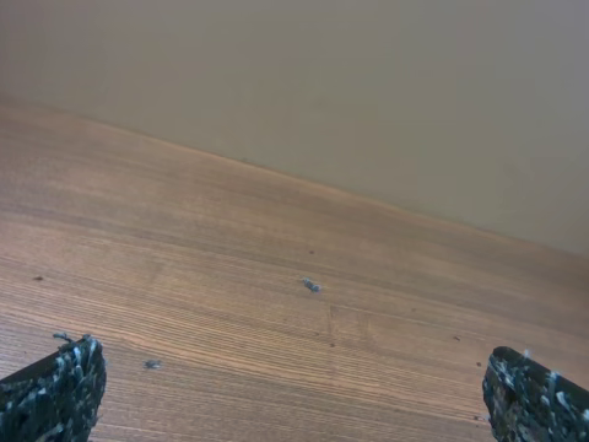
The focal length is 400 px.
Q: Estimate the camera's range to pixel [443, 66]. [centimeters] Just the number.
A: 54.8
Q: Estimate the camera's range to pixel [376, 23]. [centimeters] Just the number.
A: 52.3
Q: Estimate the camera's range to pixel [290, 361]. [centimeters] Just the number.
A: 31.8
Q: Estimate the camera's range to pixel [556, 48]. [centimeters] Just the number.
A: 53.1
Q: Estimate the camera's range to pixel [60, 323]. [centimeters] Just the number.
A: 28.8
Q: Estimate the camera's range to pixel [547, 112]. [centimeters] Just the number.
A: 57.4
